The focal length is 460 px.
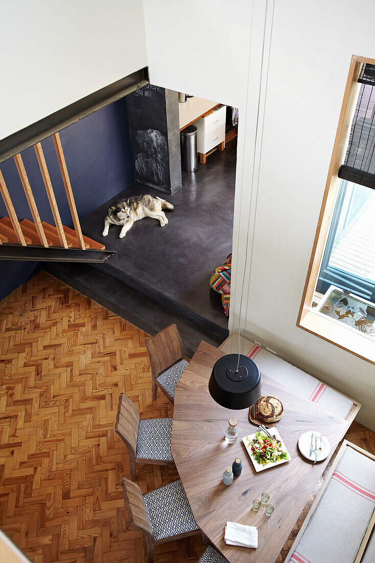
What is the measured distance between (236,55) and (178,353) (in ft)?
8.87

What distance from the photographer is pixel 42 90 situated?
308 cm

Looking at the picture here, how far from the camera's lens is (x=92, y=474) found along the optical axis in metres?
4.20

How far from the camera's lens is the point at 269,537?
3.11 metres

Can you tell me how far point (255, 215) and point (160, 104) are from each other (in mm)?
2807

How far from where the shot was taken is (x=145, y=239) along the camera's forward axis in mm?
6133

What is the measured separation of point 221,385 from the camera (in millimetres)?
2795

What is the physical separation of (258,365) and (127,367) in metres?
1.53

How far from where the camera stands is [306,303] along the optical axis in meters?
4.08

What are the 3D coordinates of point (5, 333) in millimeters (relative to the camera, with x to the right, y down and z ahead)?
(-2174, 628, 5457)

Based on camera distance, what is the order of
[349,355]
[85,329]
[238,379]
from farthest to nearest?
[85,329] > [349,355] > [238,379]

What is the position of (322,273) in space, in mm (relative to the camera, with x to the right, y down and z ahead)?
(1249, -74, 4230)

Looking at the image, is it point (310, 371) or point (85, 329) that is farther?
point (85, 329)

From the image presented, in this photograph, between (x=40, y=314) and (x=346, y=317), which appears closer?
(x=346, y=317)

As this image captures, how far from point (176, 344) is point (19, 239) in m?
1.93

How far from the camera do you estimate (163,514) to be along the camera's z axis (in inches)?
136

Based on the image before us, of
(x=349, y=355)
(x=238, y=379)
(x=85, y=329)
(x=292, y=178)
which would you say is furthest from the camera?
(x=85, y=329)

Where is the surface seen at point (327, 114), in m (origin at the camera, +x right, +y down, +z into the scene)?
(0.91, -1.08, 2.96)

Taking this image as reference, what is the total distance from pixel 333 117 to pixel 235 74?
802 millimetres

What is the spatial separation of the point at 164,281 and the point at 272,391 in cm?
214

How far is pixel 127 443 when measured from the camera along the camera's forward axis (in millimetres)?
3670

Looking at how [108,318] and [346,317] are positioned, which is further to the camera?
[108,318]

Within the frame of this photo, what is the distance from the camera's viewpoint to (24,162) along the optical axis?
17.9 feet
